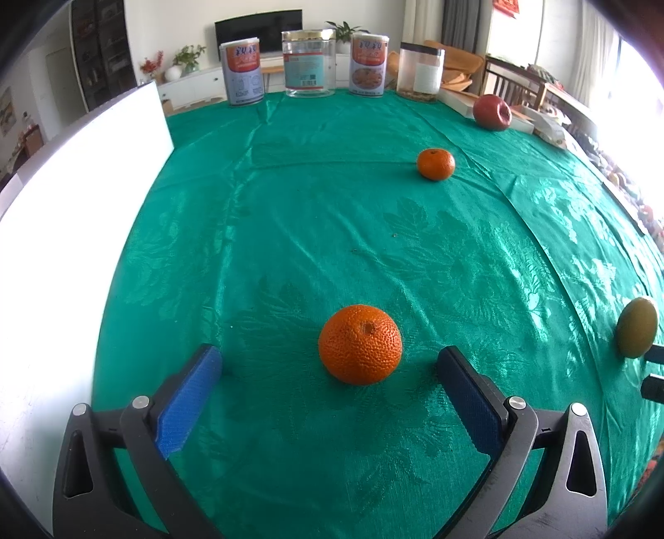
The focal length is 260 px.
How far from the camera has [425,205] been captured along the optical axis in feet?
0.59

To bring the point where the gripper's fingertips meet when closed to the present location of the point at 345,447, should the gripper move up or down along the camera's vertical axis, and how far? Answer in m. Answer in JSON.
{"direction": "down", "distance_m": 0.037}

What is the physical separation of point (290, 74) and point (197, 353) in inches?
17.11

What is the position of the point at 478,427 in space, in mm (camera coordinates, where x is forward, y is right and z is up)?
(66, 52, -53)

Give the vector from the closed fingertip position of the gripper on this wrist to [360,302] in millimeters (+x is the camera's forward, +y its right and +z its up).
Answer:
(0, 16, 20)

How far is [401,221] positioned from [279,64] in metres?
2.67

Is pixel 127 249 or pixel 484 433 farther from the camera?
pixel 127 249

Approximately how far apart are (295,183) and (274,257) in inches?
3.02

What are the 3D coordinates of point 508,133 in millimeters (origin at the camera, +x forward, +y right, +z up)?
(331, 329, 258)

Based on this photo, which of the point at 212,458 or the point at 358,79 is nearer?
the point at 212,458

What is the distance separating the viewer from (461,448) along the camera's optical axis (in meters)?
0.09

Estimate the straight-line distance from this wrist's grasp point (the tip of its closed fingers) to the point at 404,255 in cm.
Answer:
6.8

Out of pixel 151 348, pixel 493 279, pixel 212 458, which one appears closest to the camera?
pixel 212 458

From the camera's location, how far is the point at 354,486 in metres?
0.08

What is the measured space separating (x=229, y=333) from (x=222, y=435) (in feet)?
0.17

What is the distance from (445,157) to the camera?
0.611 feet

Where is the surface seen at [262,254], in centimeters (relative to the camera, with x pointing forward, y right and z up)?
(14.9, -4.0, 1.2)

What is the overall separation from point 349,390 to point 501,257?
138 mm

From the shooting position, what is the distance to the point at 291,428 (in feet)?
0.31

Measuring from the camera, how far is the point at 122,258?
0.488 ft

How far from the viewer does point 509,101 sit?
1375mm

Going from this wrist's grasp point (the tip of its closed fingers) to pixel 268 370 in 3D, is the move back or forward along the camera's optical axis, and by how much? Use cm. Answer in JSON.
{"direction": "back", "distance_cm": 2.2}

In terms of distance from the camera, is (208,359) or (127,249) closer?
(208,359)

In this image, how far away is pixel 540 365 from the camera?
0.10 meters

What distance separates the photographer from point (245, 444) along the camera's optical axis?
0.288 feet

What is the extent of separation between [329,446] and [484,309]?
11.0 centimetres

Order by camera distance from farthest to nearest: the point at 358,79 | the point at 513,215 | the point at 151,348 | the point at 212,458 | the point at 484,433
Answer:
the point at 358,79 > the point at 513,215 > the point at 151,348 > the point at 212,458 > the point at 484,433
